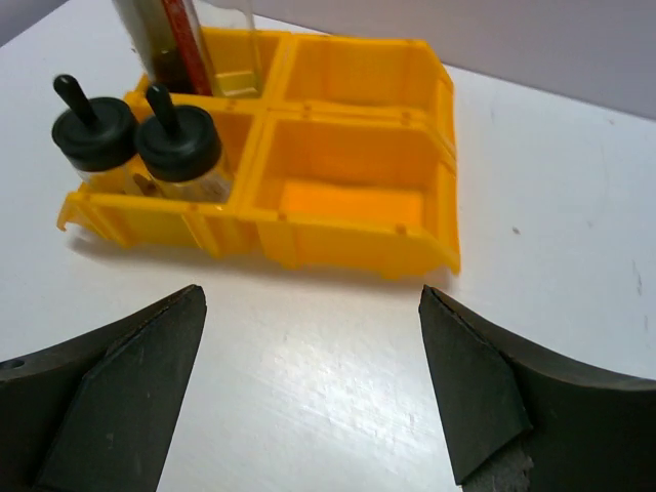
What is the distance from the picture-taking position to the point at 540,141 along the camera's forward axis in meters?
0.441

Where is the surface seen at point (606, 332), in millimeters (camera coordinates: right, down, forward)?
(231, 67, 330)

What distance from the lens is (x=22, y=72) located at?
52.3cm

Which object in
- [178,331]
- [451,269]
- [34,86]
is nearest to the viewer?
[178,331]

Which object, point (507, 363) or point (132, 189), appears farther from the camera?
point (132, 189)

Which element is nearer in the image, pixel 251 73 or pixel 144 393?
pixel 144 393

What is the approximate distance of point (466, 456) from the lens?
0.328 ft

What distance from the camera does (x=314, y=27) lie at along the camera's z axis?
0.553m

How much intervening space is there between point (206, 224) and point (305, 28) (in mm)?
384

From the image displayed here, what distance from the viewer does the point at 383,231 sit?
11.54 inches

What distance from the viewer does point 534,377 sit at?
0.070 metres

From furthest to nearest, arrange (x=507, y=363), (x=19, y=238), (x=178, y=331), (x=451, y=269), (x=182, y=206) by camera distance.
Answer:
(x=19, y=238) > (x=451, y=269) > (x=182, y=206) > (x=178, y=331) > (x=507, y=363)

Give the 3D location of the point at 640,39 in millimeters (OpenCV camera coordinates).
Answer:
(315, -215, 402)

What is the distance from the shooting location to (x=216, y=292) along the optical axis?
0.355 metres

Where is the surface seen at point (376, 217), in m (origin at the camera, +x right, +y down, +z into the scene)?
(0.047, -0.033, 0.391)

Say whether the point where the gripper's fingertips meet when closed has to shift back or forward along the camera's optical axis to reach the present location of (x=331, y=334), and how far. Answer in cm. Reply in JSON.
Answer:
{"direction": "forward", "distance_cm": 18.4}

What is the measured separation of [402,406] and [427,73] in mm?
338

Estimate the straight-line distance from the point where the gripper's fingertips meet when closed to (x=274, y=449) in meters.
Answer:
0.192

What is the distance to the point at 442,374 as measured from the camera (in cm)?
12.1

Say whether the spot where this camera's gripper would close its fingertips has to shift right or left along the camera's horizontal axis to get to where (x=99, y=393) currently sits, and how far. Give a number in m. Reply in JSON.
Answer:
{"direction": "left", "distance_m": 0.041}

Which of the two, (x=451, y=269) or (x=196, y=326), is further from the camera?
(x=451, y=269)

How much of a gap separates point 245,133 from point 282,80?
63 millimetres

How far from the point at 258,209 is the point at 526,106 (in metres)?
0.361

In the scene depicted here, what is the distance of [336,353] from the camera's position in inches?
12.81

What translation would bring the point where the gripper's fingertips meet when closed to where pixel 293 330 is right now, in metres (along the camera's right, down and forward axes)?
(-0.023, 0.049, 0.186)

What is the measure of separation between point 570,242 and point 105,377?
40.2 cm

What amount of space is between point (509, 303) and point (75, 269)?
394 mm
